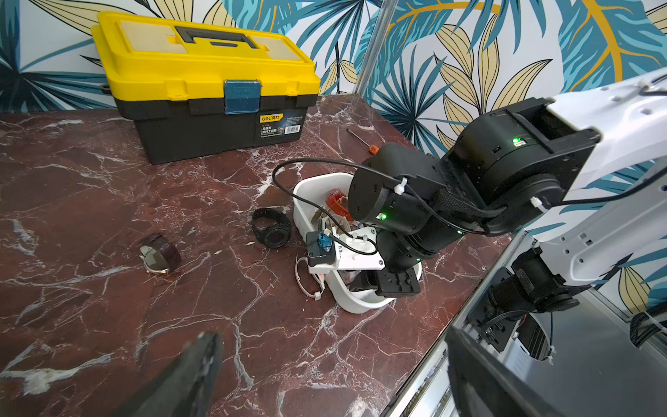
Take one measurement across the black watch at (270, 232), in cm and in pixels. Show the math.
Real span ~ 7.5 cm
Endpoints: (269, 248), (272, 208)
Apparent span = sqrt((272 - 269)**2 + (248 - 208)**2) = 40 px
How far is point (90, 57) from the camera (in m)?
0.445
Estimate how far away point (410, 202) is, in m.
0.197
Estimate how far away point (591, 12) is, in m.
0.476
